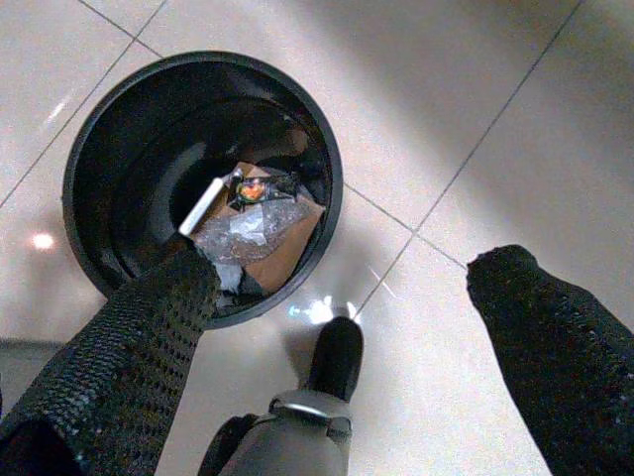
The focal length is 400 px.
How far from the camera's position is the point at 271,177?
567 mm

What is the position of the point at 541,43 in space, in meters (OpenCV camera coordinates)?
(0.345, -0.293, 0.608)

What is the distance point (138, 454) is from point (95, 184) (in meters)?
0.39

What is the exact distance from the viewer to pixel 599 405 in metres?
0.06

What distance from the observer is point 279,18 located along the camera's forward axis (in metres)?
0.64

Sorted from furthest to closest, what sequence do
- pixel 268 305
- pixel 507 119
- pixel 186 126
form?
pixel 507 119, pixel 186 126, pixel 268 305

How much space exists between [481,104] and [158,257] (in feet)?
1.68

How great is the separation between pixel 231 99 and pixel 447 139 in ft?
1.12

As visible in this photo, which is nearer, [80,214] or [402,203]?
[80,214]

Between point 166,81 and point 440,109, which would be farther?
point 440,109

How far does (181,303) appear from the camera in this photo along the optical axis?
0.08m

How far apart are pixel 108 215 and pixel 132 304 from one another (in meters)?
0.39

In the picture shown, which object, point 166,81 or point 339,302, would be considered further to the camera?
point 339,302

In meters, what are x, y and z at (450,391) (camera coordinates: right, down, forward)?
(0.188, 0.222, 0.559)

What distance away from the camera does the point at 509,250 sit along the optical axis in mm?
95

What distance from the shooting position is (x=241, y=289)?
0.56 metres

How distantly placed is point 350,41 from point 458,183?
0.918 feet

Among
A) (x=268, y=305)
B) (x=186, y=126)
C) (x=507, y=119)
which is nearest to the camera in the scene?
(x=268, y=305)

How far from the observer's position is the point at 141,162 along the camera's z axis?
0.45 m

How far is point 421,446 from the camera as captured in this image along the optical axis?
552mm

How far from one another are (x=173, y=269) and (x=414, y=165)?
559mm

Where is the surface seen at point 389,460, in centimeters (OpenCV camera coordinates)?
(10.2, 31.7, 55.4)

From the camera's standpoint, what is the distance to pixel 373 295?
0.59 m
